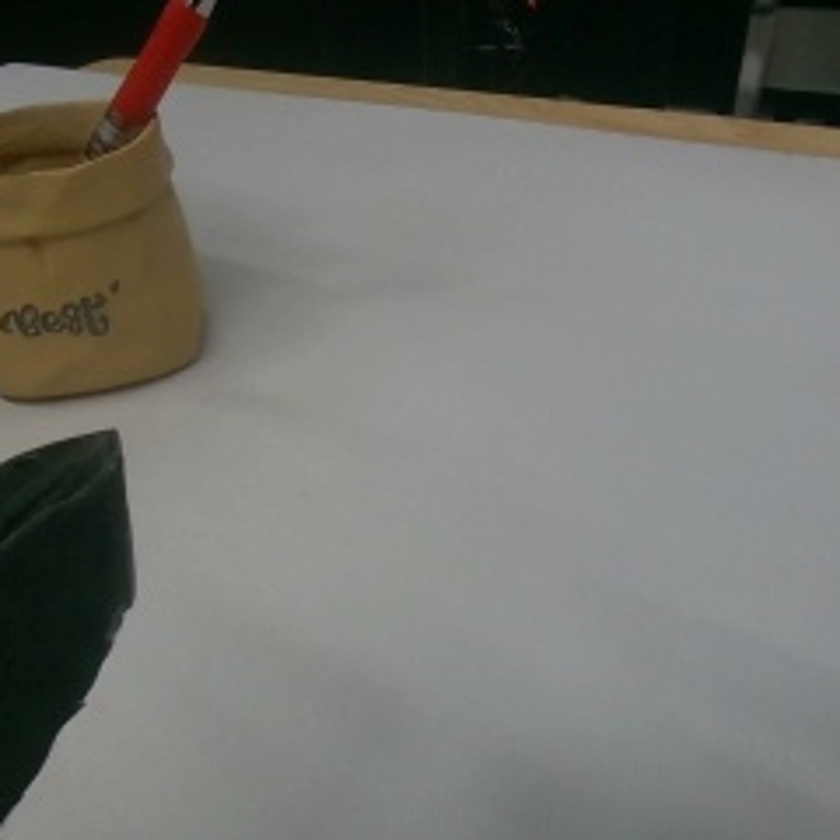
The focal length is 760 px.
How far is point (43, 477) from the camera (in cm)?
7.2
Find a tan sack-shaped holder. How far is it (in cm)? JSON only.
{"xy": [61, 239], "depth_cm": 22.1}
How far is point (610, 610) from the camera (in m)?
0.177
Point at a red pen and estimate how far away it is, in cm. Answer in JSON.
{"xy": [148, 82], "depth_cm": 22.5}
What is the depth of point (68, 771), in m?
0.157
